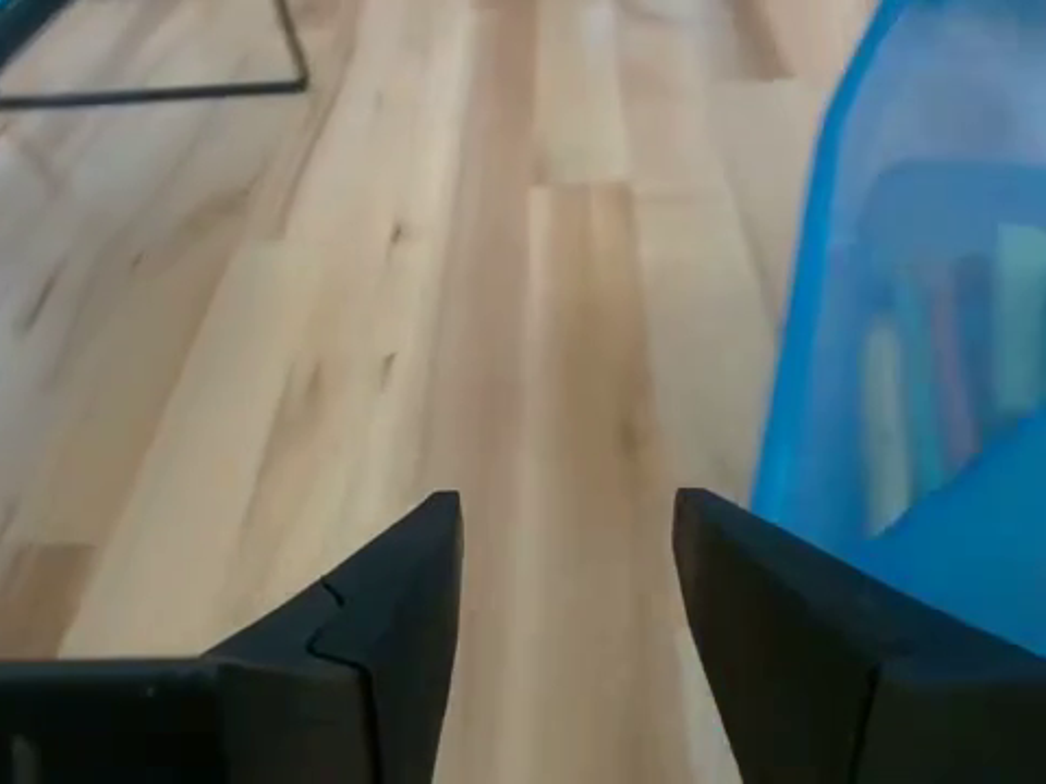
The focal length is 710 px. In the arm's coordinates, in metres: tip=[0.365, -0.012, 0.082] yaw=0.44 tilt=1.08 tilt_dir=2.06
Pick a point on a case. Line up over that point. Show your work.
Case: pixel (977, 393)
Spot straight below the gripper: (576, 713)
Offset right in the picture ≈ 0.132 m
Offset up in the picture ≈ 0.088 m
Picture right, in the arm's axes = (cos(yaw), sin(yaw)) = (cos(0.44), sin(0.44)) = (0.905, 0.426)
Picture up, in the arm's axes = (-sin(yaw), cos(yaw)) = (-0.426, 0.905)
Move = offset right × picture right + offset up × picture up = 0.132 × (0.905, 0.426) + 0.088 × (-0.426, 0.905) = (0.082, 0.136) m
Goal = tip + move = (0.365, -0.012) + (0.082, 0.136) = (0.447, 0.124) m
Length of the move = √(0.082² + 0.136²) = 0.159 m
Lined up before moving (within 0.02 m)? 0.159 ≥ 0.02, so no
